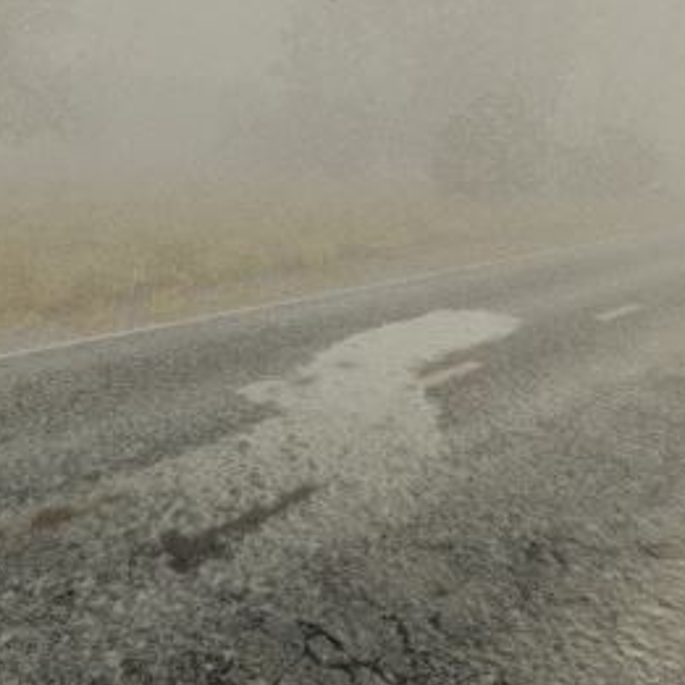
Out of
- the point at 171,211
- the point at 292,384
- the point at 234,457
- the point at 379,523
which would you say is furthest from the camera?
the point at 171,211

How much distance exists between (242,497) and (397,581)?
1261 millimetres

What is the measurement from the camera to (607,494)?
6811mm

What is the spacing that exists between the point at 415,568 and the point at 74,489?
228cm

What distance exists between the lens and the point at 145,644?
441 cm

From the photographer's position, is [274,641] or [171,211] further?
[171,211]

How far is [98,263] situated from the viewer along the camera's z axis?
12279mm

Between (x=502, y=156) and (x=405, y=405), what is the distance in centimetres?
2249

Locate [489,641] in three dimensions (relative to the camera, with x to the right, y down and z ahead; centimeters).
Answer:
(71, 146, 489)

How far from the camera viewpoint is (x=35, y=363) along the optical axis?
864 centimetres

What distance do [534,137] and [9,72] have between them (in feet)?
64.1

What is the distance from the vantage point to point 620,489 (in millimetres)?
6931

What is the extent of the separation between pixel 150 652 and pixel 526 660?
1873 millimetres

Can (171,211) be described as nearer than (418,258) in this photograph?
No

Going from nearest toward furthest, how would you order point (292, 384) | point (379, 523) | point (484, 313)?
point (379, 523) → point (292, 384) → point (484, 313)

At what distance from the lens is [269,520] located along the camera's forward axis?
5.75m

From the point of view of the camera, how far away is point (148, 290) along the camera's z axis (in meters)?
13.1

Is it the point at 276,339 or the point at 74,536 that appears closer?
the point at 74,536

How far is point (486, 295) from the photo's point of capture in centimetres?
1374

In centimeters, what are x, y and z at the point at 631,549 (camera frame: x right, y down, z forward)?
(179, 123, 606)

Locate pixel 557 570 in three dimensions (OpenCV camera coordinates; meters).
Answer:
(1.25, 1.29, 5.67)

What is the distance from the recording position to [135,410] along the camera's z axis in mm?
7391

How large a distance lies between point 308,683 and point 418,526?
5.79 feet
